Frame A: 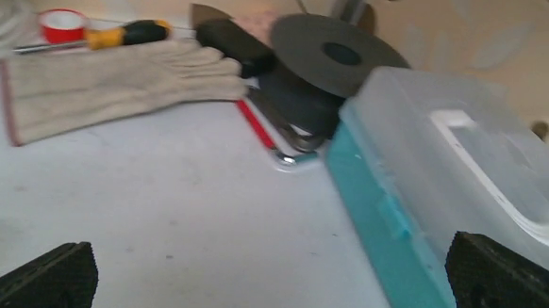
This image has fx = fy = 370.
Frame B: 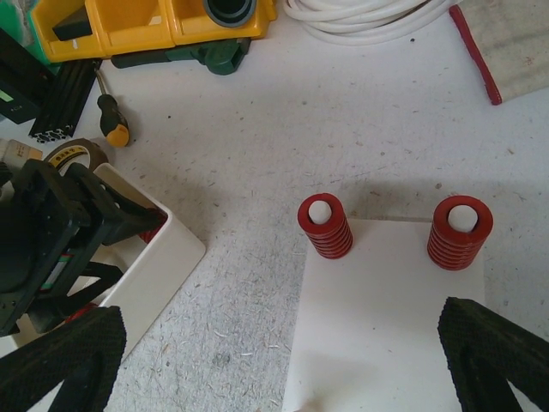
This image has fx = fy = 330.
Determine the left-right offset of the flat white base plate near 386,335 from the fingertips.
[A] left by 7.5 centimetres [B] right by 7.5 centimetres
B

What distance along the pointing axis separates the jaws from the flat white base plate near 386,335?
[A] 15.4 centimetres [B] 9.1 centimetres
B

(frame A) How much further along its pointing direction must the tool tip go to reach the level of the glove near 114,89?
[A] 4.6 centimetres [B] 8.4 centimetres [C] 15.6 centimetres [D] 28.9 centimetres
D

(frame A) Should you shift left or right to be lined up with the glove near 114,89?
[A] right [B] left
B

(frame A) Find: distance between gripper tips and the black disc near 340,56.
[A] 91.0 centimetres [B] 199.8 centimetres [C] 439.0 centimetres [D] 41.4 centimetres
D

